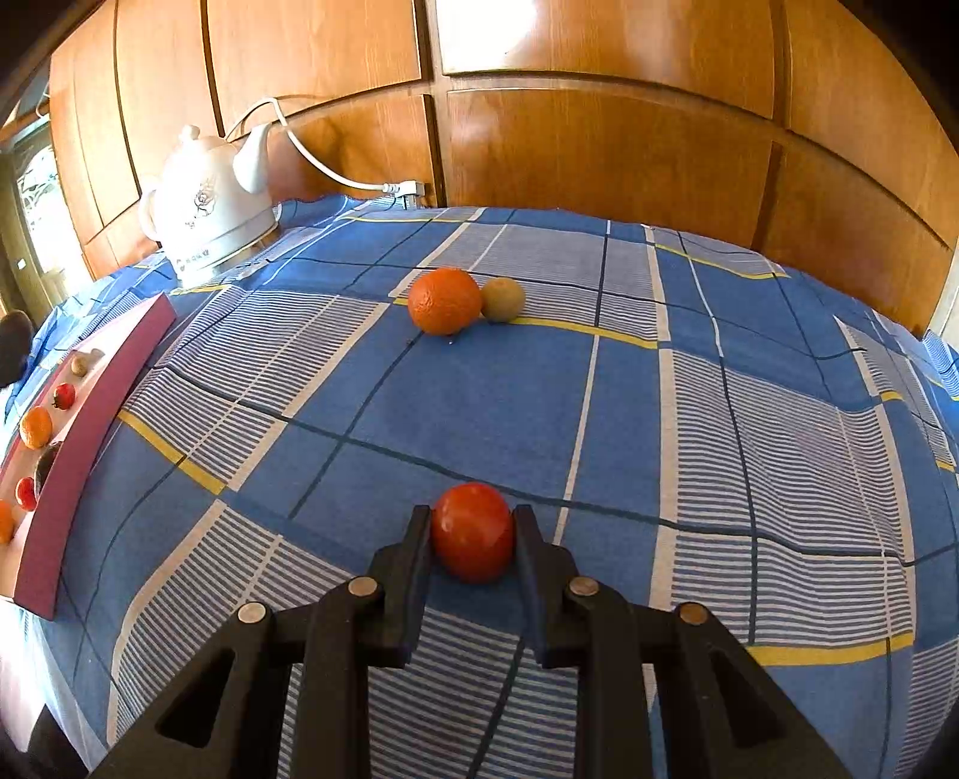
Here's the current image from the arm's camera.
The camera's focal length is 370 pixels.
In OpenGL-style texture coordinates with v = 0 at the bottom of the image, which has the smaller v, the red tomato at x=471, y=525 or the yellow-green fruit at x=504, y=298?
the red tomato
Pulling a string tight with the white electric kettle as the anchor and the yellow-green fruit at x=504, y=298 as the far end, which way does it stretch in the image, left or right?
right
In which direction, rightward or leftward from the camera, would a sideways sweep of the yellow-green fruit at x=504, y=298 bring it into contact with the white electric kettle?
leftward
Would it be incorrect to say the red tomato at x=471, y=525 sits farther from the lens than the white electric kettle?
yes
